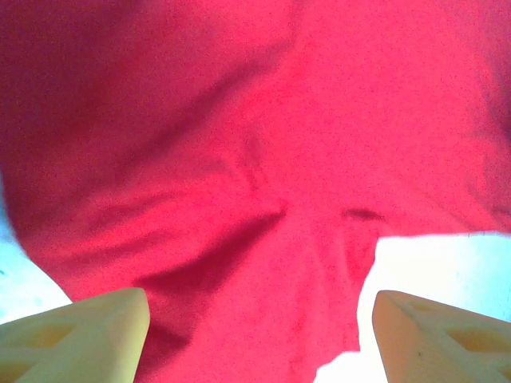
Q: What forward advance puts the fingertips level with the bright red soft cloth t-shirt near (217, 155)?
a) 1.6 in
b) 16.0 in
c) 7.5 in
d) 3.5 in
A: d) 3.5 in
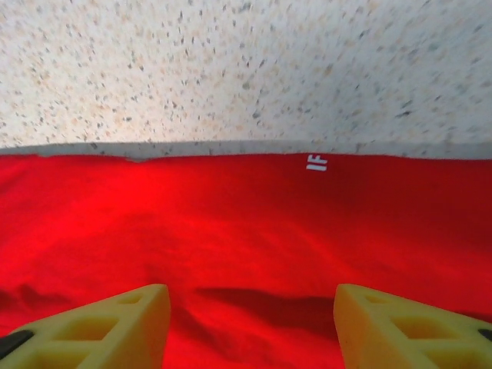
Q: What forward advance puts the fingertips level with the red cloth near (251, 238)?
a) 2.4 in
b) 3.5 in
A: a) 2.4 in
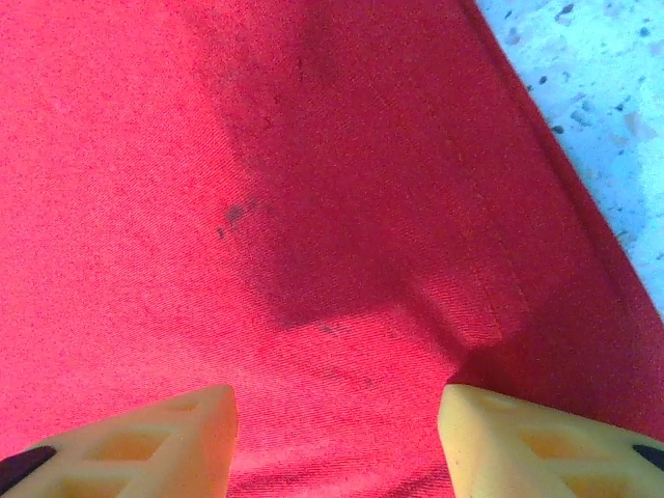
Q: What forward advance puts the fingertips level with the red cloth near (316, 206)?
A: 0.6 in.
